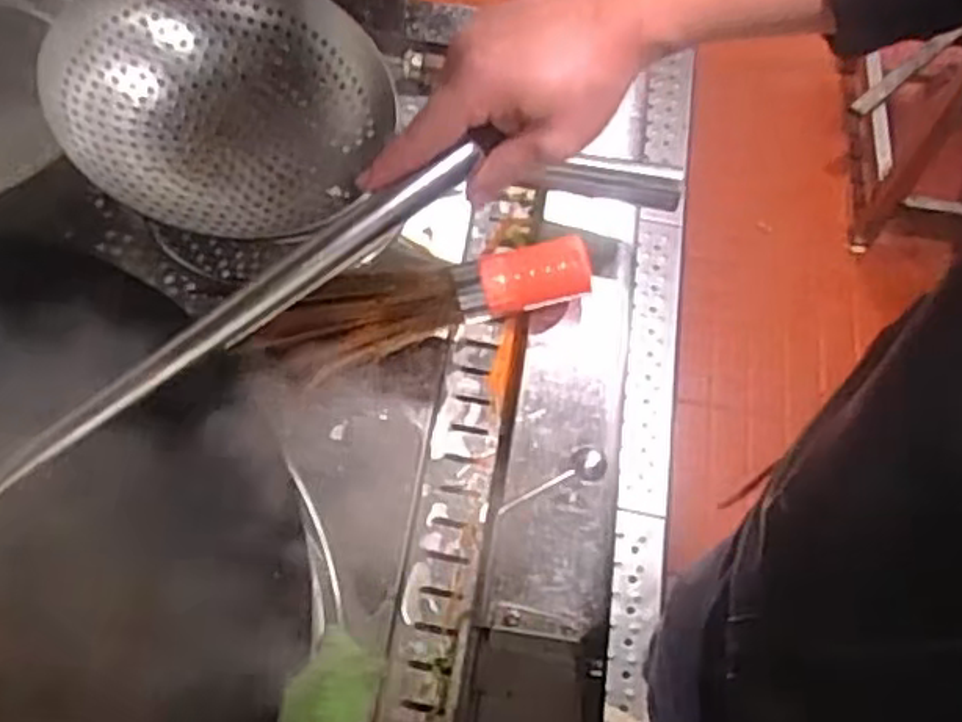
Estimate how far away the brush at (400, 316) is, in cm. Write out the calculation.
Opposite edges: (249, 344), (588, 249)
True size across the line of sight ≈ 25.9 cm
Size in pixels = √((588 - 249)² + (344 - 249)²) = 352 px
Focal length ≈ 940 px
Distance = focal length × true size / size in pixels = 940 × 25.9 / 352 = 69.2 cm
